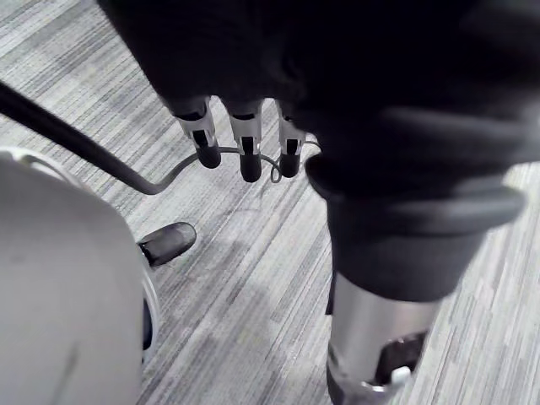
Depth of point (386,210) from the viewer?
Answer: 7.4cm
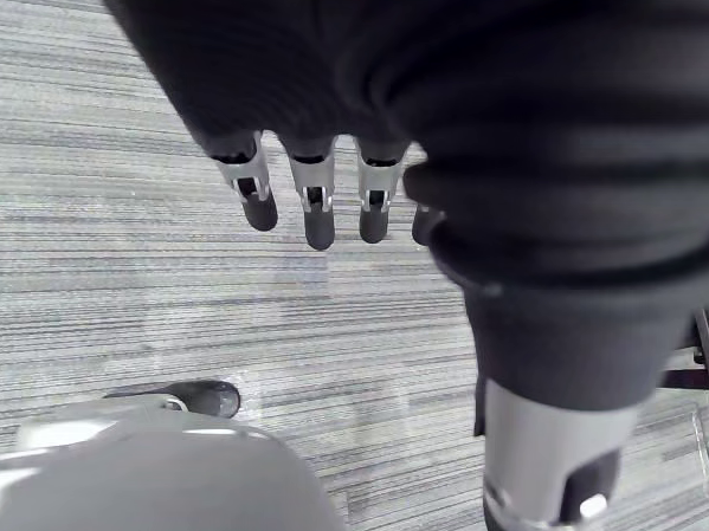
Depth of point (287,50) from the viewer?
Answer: 7.1cm
